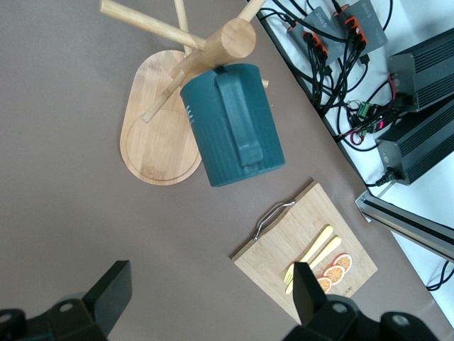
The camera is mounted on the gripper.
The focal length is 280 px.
Q1. how wide would u say the dark teal cup is
Answer in centimetres. No need to be exact. Number only.
A1. 7

Q2. Checking: how far is the dark teal cup @ (225,102) from the wooden cutting board @ (265,258)? Answer in centimetres. No need to be exact. Number only.
A2. 43

Q3. I need to know which of the dark teal cup and the wooden cutting board @ (265,258) is farther from the camera.
A3. wooden cutting board

